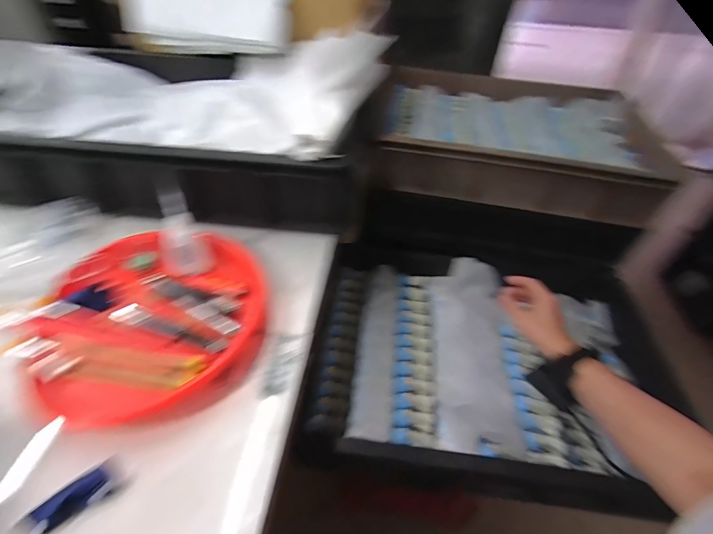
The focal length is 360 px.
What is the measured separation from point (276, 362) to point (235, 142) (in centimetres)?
32.0

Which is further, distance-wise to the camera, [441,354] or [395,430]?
[441,354]

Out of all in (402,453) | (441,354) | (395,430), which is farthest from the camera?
(441,354)

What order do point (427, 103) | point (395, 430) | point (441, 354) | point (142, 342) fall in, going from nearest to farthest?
point (142, 342)
point (395, 430)
point (441, 354)
point (427, 103)

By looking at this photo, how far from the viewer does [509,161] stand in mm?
656

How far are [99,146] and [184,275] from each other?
19.7cm

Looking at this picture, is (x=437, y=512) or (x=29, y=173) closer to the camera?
(x=29, y=173)

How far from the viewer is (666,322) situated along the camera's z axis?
3.928ft

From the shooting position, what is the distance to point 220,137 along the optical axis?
0.519m

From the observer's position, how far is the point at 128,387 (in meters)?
0.350

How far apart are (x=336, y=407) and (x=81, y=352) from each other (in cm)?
33.1

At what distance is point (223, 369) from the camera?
370 millimetres

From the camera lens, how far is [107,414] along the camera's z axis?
33.2 cm

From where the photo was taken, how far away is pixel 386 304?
698mm

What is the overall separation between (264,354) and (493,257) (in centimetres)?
60.0

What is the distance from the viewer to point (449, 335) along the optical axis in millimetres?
598

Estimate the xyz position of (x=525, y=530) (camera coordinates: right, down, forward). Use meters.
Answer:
(0.376, 0.585, 0.790)

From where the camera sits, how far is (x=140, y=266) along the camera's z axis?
0.448 m

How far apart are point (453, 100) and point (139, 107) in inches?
26.71

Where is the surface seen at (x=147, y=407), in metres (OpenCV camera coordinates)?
(-0.200, 0.134, 0.341)

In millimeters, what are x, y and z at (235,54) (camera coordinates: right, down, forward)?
(-242, -427, 714)

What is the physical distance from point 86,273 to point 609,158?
3.264 ft

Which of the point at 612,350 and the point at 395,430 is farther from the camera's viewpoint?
the point at 612,350
